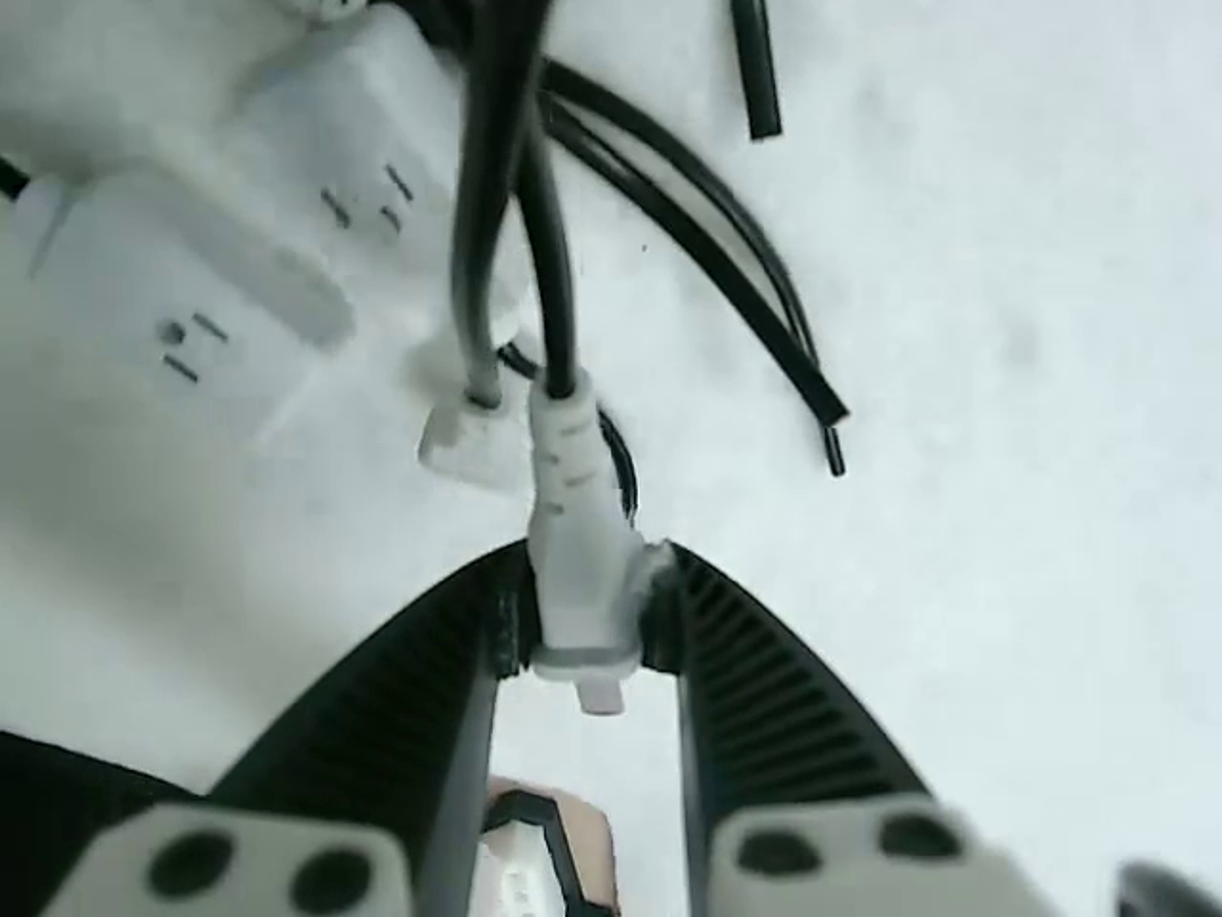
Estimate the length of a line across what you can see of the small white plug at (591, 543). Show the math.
Physical size ~ 1.7 cm
Edge pixels: (527, 543), (644, 543)
Size in the image = 644 - 527 = 117 px
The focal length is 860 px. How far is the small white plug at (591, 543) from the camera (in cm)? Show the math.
Depth = focal length * physical size / size in the image = 860 * 1.7 / 117 = 12.5 cm
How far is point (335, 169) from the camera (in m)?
0.126
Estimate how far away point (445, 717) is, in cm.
9.5
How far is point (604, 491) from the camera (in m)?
0.119
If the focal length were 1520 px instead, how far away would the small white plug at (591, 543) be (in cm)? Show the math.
Depth = focal length * physical size / size in the image = 1520 * 1.7 / 117 = 22.1 cm
